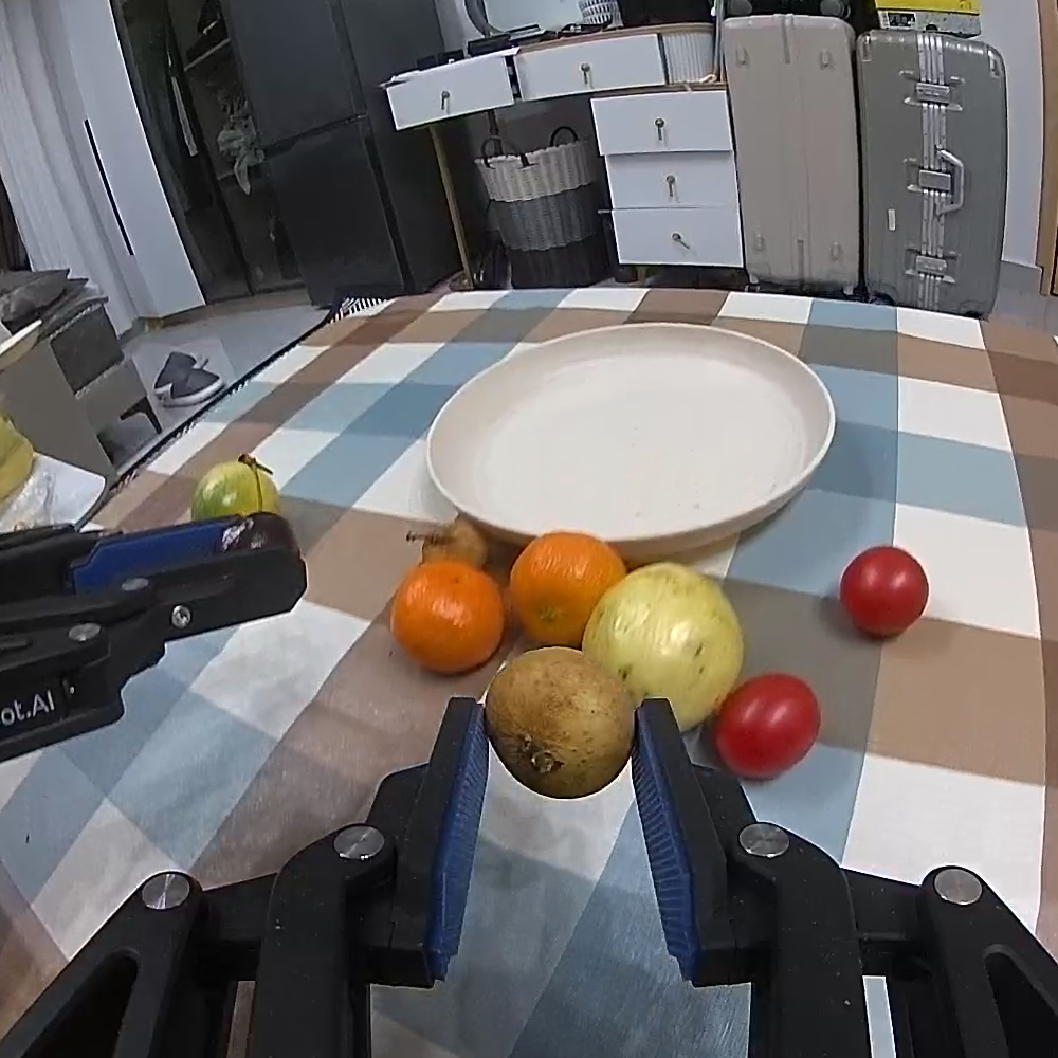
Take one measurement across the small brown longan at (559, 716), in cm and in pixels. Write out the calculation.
True size ≈ 3.0 cm
Edge pixels: (559, 648), (559, 798)
Size in the image = 798 − 648 = 150 px
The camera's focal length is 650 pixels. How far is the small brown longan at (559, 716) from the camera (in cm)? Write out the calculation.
Distance = focal length × true size ÷ size in the image = 650 × 3.0 ÷ 150 = 13.0 cm
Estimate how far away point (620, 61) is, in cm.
139.9
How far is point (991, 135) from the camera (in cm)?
108.2
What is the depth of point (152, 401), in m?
2.183
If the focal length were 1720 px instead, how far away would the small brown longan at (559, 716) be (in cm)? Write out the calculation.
Distance = focal length × true size ÷ size in the image = 1720 × 3.0 ÷ 150 = 34.4 cm
